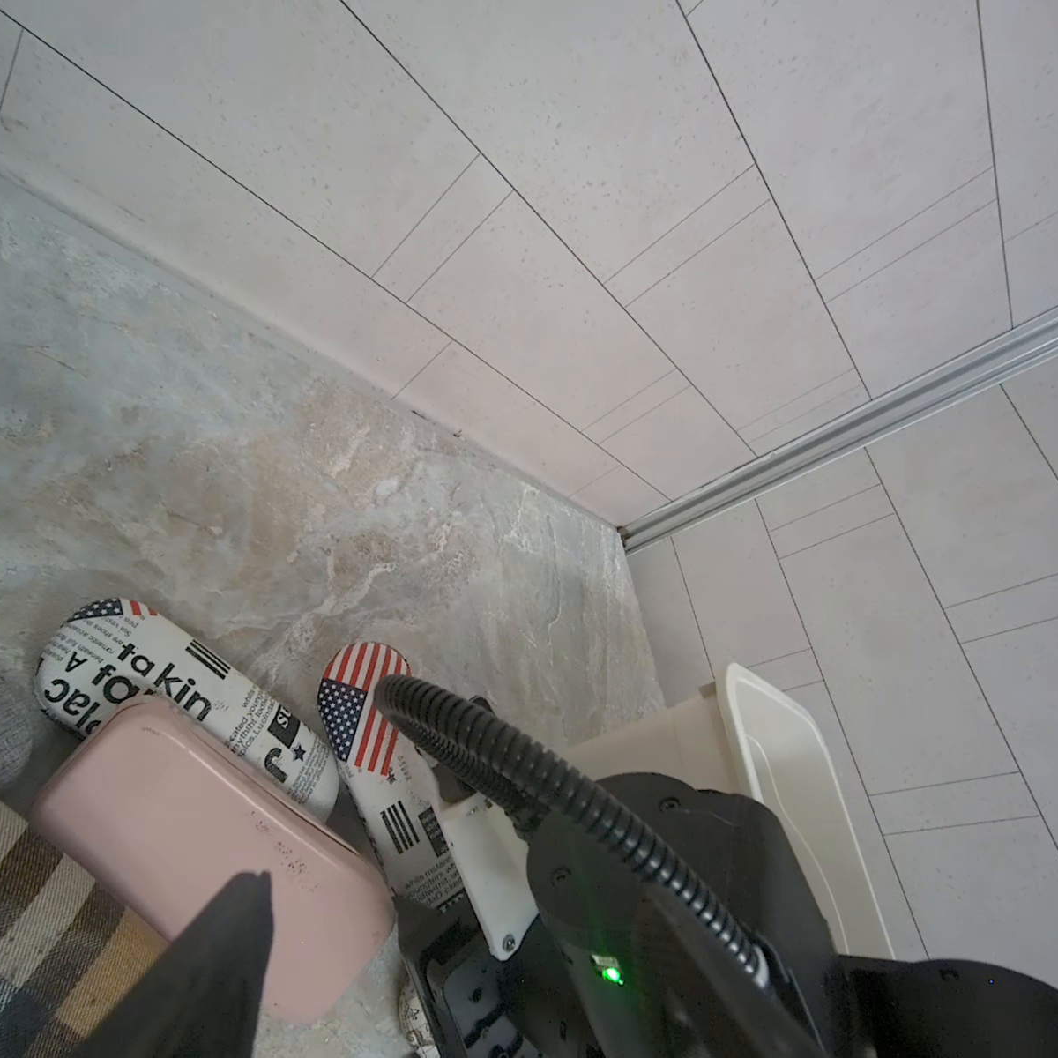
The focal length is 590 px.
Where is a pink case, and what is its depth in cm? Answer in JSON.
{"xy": [168, 817], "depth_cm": 24.4}
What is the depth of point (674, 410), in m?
0.645
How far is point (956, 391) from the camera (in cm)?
63.2
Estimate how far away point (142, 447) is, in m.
0.343
